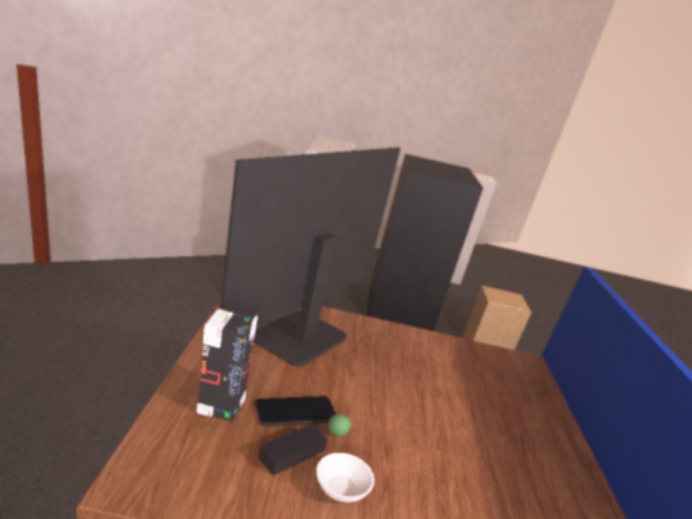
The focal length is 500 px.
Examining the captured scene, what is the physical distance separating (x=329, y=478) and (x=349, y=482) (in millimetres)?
36

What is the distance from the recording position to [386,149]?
1245 millimetres

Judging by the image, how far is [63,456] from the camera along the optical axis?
5.639 feet

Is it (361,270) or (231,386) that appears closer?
(231,386)

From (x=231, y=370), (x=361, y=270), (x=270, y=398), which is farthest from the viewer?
(x=361, y=270)

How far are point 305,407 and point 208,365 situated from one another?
22.7 centimetres

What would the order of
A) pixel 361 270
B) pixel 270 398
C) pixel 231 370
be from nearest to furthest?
pixel 231 370
pixel 270 398
pixel 361 270

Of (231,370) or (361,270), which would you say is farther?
(361,270)

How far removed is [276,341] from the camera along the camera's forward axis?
3.874 ft

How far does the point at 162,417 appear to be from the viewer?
879mm

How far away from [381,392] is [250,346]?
35.0 centimetres

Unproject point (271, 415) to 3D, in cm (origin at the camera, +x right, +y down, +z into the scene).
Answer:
(-14.5, 30.3, 93.7)

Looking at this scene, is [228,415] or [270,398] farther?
[270,398]

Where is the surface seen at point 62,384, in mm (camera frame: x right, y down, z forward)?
(-1224, 536, 2061)

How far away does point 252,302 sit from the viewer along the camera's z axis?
39.45 inches

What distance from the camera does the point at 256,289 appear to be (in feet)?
3.271

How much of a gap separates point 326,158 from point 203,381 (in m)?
0.503

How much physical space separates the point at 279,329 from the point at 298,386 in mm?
219

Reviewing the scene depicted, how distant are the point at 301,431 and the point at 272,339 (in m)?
0.336

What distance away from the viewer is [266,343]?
3.806 ft

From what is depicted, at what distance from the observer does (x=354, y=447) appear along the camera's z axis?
91.6cm

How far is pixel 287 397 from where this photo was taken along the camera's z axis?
3.270 ft

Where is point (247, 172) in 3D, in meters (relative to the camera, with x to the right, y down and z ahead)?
(-0.166, -0.145, 0.852)
